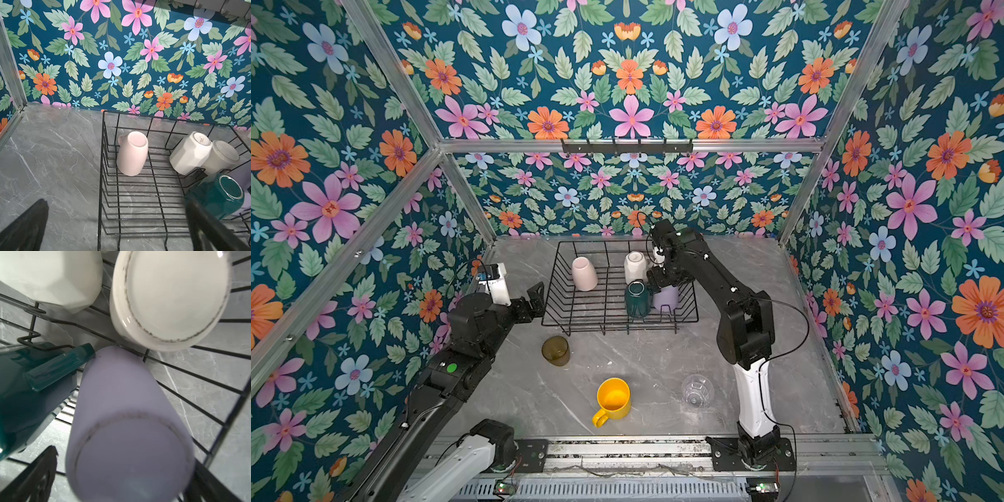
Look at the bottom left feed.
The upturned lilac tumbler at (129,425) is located 49 mm from the end effector's fingertips.
